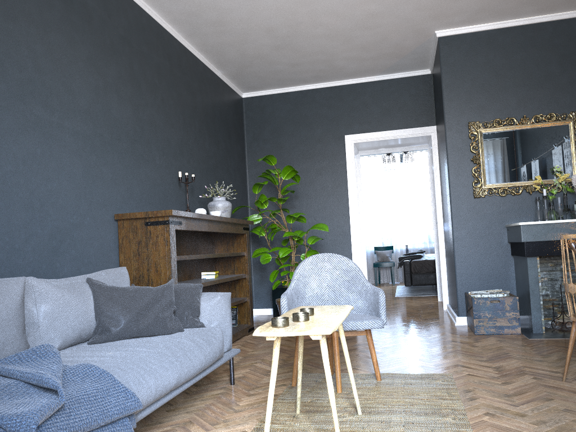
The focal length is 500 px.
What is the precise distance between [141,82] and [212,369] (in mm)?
2512

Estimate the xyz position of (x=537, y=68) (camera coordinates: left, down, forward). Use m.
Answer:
(-2.46, -1.54, 4.92)

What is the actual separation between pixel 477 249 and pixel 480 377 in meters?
2.17

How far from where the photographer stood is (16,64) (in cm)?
276

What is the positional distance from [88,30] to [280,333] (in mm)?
2694

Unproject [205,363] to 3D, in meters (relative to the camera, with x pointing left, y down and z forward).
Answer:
(0.43, 0.73, 2.61)

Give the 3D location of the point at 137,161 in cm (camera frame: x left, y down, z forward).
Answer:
(120, -50, 397)

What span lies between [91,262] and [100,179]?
594 millimetres

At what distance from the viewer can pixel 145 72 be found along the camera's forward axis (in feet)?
13.8

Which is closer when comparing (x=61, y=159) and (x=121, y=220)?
(x=61, y=159)

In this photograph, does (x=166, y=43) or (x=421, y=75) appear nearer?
(x=166, y=43)

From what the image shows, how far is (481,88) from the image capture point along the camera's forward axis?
503cm

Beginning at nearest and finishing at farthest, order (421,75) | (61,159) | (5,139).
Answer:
(5,139) < (61,159) < (421,75)

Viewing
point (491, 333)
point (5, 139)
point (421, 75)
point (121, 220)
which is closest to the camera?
point (5, 139)

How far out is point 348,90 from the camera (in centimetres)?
649

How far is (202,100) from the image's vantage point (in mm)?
5399

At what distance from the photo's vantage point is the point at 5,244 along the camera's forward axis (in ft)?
8.53

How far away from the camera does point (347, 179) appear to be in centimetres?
645

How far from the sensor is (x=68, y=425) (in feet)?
4.96

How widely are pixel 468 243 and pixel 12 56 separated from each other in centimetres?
418

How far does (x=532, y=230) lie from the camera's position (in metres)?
4.32

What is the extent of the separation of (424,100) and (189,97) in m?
2.99
